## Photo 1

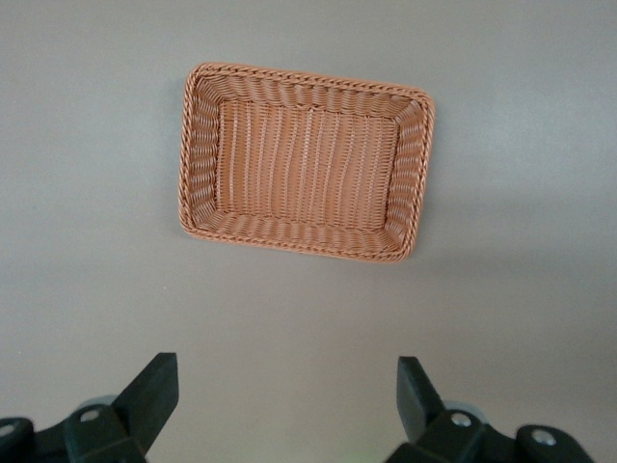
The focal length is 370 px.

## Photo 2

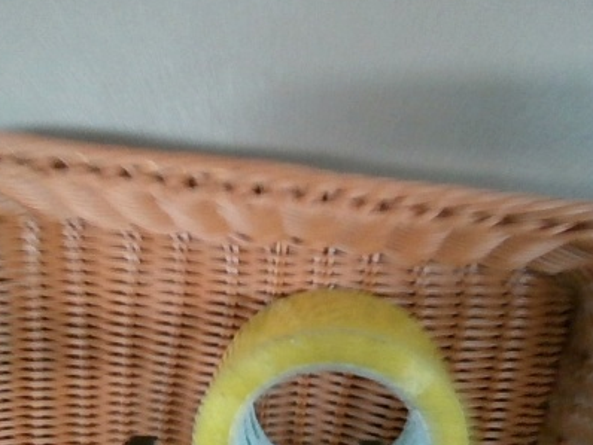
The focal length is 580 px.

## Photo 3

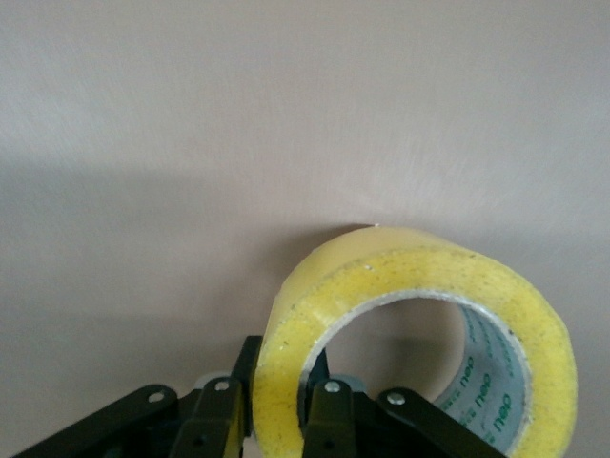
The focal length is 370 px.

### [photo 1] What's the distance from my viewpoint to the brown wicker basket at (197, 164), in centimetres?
54.4

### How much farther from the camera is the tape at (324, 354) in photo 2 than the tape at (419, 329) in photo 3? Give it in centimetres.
3.4

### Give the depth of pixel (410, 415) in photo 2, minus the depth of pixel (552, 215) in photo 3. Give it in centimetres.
6.4

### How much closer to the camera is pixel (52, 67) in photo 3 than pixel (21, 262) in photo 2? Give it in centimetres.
11.4

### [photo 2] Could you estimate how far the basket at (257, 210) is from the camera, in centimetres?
22.4

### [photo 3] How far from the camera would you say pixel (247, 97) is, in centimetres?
16.2

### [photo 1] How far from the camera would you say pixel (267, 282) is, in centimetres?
61.5

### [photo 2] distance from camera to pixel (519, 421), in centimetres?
27.5

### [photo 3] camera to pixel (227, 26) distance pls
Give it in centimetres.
15.8

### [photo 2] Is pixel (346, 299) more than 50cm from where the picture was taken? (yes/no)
no

